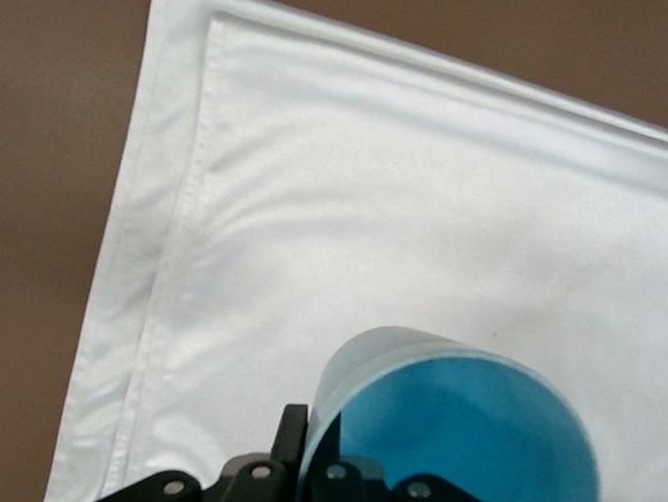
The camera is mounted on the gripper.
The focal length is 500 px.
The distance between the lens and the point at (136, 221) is 34.4 cm.
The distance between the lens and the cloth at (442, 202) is 34.8 cm.
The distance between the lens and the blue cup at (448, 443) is 19.4 cm.
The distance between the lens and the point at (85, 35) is 32.7 cm.
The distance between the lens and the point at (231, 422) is 36.7 cm.
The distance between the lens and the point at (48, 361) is 35.7 cm.
